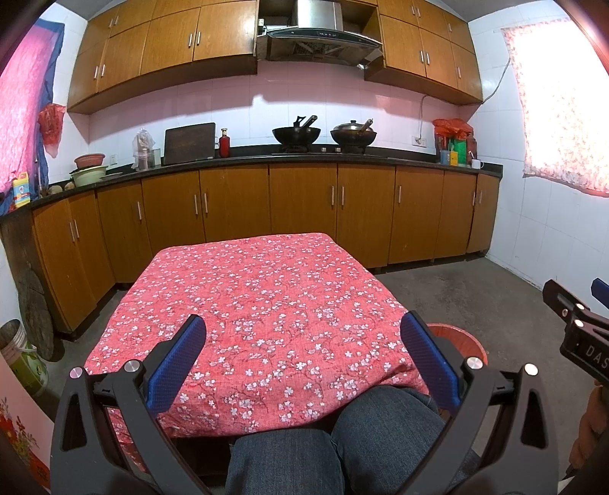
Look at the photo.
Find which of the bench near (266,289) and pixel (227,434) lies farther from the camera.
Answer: The more distant is the bench near (266,289).
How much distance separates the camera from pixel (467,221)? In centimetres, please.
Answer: Looks like 153.3 cm.
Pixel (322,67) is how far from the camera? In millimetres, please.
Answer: It's about 1492 mm away.
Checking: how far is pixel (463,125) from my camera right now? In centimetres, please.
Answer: Its depth is about 162.7 cm.
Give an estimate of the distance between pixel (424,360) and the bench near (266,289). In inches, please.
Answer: They're about 15.4 in apart.
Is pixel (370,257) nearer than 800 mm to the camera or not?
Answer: No
